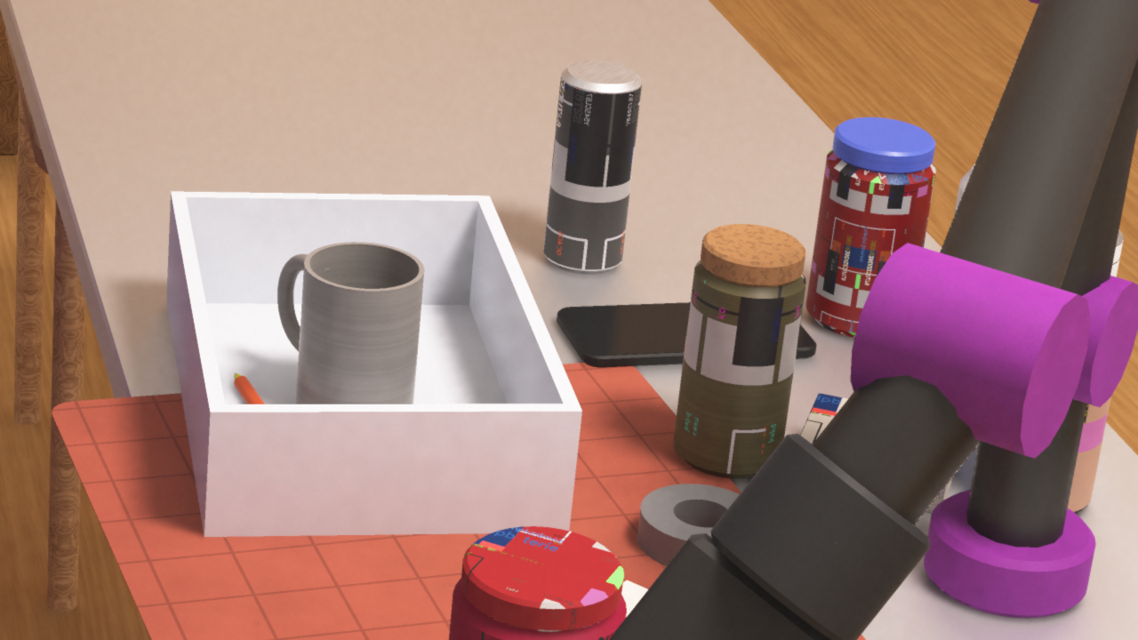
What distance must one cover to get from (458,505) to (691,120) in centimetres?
69.6

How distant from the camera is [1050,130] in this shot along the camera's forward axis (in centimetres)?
125.3

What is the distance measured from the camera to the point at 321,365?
1.651 metres

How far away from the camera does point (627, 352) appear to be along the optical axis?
178.7 centimetres

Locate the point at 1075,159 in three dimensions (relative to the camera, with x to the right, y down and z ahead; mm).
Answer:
(219, -69, 1246)

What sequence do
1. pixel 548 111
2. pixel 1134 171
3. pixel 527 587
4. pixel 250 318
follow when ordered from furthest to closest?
pixel 1134 171
pixel 548 111
pixel 250 318
pixel 527 587

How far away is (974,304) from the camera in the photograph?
1137 millimetres

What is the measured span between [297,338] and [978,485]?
420 mm

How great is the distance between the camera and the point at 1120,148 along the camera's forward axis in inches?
57.36

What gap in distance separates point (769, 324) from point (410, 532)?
0.770 feet

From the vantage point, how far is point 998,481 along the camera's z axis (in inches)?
60.60

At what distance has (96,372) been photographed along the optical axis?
3138 millimetres

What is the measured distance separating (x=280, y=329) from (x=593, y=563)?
1.683ft

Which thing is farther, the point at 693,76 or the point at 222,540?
the point at 693,76

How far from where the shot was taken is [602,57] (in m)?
2.310

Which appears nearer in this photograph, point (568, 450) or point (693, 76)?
point (568, 450)

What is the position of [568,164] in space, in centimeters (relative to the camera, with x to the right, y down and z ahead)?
(0.0, -10.2, 188.2)
